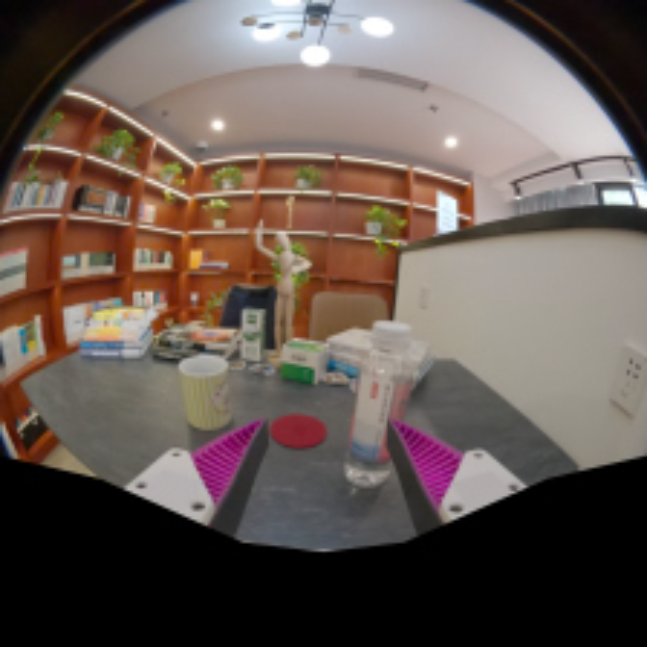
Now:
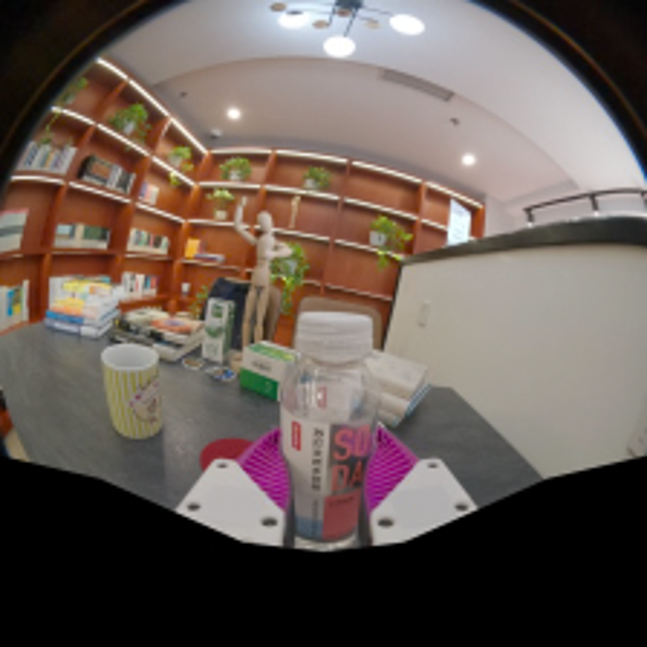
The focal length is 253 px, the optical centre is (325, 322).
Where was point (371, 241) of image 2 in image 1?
[367, 231]
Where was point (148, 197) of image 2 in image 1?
[147, 217]
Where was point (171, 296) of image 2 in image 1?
[182, 307]
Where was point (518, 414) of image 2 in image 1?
[510, 375]
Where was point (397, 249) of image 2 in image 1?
[393, 236]
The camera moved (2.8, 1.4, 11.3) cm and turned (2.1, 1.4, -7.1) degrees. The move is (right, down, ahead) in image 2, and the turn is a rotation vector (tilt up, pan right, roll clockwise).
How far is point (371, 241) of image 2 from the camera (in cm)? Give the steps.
Same point in image 1: (367, 231)
Lens distortion: small
Corrected for the turn = (367, 231) rotated by (-2.1, -1.4, 7.1) degrees = (370, 247)
Shift in y = 247 - 241 = 6 px, too small to triangulate
Depth ~ 233.8 cm
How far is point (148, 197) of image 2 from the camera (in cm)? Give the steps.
Same point in image 1: (147, 217)
Lens distortion: too large to triangulate
Depth ~ 163.3 cm
